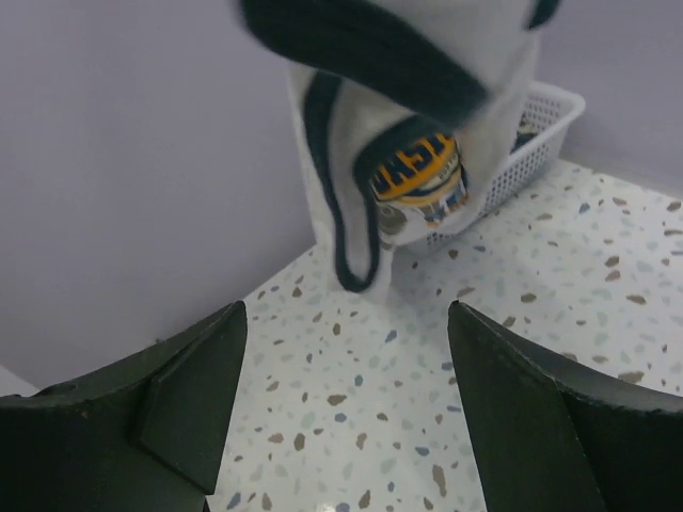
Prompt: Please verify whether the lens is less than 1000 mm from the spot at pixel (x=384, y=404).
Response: yes

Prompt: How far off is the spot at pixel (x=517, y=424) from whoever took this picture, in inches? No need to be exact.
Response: 3 in

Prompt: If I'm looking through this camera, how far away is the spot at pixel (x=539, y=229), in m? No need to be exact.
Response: 0.59 m

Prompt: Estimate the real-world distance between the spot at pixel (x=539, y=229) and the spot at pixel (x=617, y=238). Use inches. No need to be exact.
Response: 4 in

